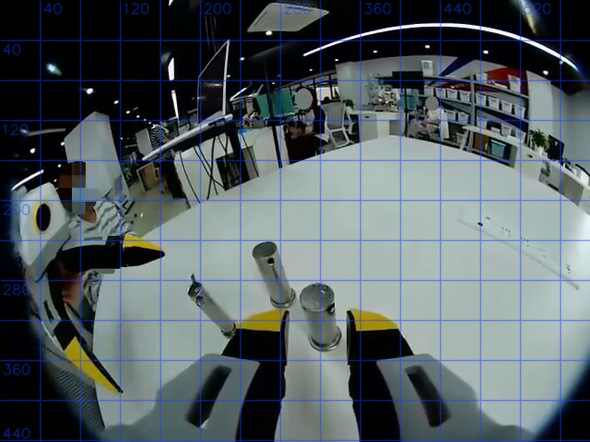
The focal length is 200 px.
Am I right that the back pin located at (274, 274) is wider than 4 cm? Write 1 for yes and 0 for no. 0
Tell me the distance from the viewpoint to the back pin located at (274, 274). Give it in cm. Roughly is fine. 15
